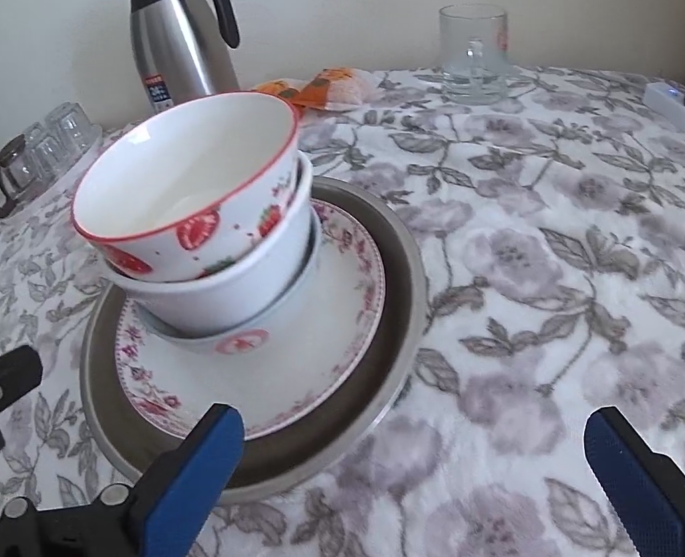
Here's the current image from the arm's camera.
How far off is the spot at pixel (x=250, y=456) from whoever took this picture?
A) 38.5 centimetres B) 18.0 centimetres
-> B
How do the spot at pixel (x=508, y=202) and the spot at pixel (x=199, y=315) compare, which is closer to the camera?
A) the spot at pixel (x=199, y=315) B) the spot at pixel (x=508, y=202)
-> A
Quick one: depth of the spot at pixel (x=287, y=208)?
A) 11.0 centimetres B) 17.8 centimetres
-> B
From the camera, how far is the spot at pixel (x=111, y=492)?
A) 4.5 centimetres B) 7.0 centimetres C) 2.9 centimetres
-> B
